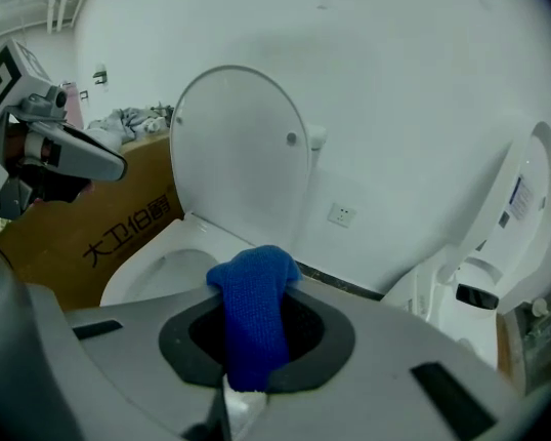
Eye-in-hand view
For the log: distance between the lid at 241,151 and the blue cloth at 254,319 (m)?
About 0.279 m
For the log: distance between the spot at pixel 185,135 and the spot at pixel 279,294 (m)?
About 0.388 m
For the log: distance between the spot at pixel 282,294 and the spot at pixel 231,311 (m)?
About 0.030 m
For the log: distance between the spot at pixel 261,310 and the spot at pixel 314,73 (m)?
About 0.514 m
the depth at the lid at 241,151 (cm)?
About 27.3 cm
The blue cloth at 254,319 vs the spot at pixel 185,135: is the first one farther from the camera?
No
